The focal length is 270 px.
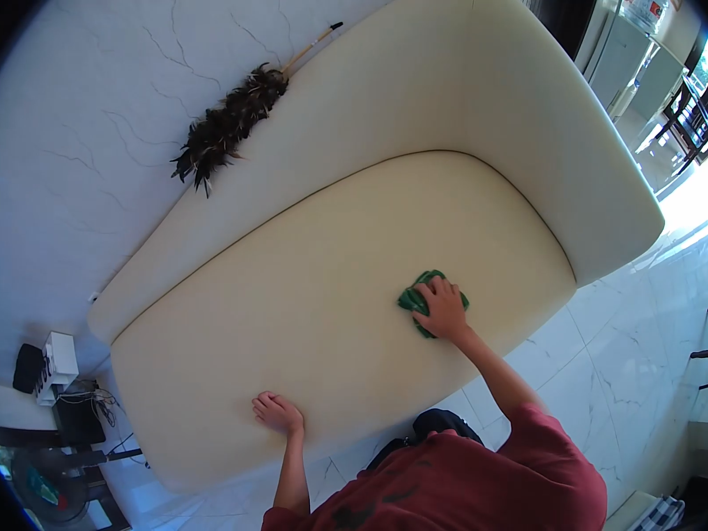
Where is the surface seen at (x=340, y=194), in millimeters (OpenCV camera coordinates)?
(-37, -185, 697)

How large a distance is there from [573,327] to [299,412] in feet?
3.628

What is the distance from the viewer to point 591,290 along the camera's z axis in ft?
2.865

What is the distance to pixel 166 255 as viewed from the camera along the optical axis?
0.677m

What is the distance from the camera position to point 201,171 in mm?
561

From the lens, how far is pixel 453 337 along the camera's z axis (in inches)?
20.60

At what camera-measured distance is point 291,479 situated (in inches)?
16.18

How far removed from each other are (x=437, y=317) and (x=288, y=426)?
0.423 metres

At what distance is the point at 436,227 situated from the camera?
63.3cm

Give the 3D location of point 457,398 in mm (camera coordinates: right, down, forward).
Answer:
(389, 505, 892)

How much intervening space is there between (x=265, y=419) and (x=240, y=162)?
623 millimetres

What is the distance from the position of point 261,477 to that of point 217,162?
2.819ft

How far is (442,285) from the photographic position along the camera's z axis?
0.563 m

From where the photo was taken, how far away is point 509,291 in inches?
23.27

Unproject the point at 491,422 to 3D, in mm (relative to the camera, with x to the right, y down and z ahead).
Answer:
(535, 620, 838)

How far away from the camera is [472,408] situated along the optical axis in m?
0.880

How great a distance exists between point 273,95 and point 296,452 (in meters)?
0.797
